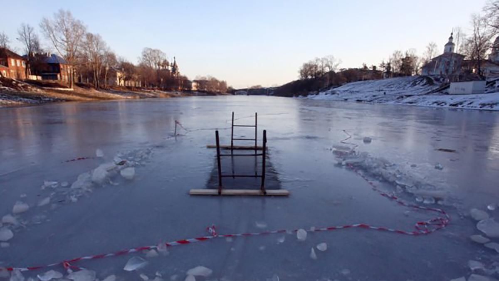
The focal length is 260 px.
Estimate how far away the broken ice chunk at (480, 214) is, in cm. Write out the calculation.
Opposite edges: (469, 211), (489, 217)
Real size ≈ 29.0 cm
Size in pixels = √((489 − 469)² + (217 − 211)²) = 21 px
Depth = focal length × real size ÷ size in pixels = 260 × 29.0 ÷ 21 = 359.0 cm
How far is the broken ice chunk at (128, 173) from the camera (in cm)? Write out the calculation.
Opposite edges: (119, 172), (135, 172)
Real size ≈ 31.7 cm
Size in pixels = 135 − 119 = 16 px
Depth = focal length × real size ÷ size in pixels = 260 × 31.7 ÷ 16 = 515.1 cm
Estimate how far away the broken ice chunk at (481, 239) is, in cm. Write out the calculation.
Opposite edges: (470, 236), (490, 241)
Real size ≈ 25.0 cm
Size in pixels = √((490 − 470)² + (241 − 236)²) = 21 px
Depth = focal length × real size ÷ size in pixels = 260 × 25.0 ÷ 21 = 309.5 cm
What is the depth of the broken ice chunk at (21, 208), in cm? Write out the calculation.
Opposite edges: (12, 210), (29, 207)
Real size ≈ 25.8 cm
Size in pixels = √((29 − 12)² + (210 − 207)²) = 17 px
Depth = focal length × real size ÷ size in pixels = 260 × 25.8 ÷ 17 = 394.6 cm
